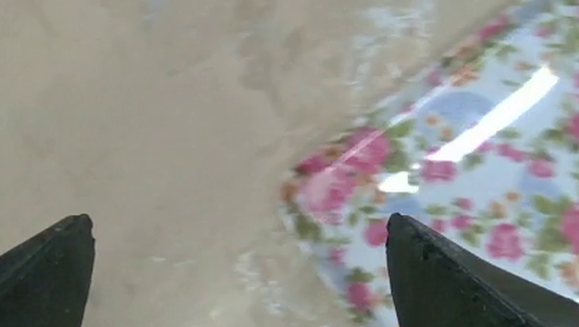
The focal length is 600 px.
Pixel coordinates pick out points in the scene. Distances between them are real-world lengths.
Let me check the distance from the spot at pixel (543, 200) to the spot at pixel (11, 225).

13.0 inches

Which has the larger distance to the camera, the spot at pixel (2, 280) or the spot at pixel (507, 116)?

the spot at pixel (507, 116)

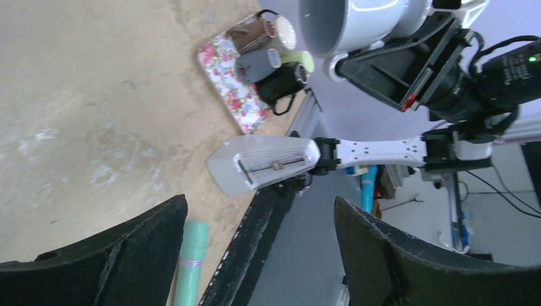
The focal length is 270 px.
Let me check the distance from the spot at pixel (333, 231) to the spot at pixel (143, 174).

26.3 inches

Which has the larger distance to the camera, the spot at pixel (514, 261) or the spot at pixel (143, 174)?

the spot at pixel (514, 261)

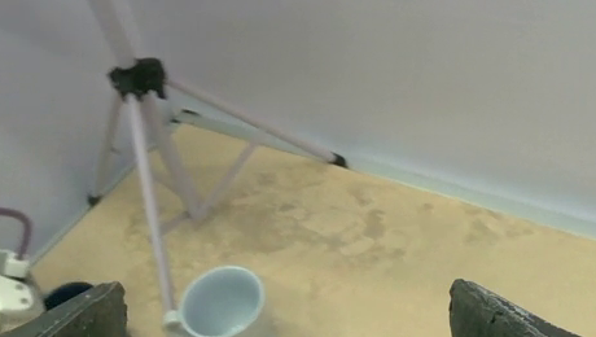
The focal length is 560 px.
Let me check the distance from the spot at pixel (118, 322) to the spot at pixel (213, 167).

28.0 inches

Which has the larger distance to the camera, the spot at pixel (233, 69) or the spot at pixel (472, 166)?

the spot at pixel (233, 69)

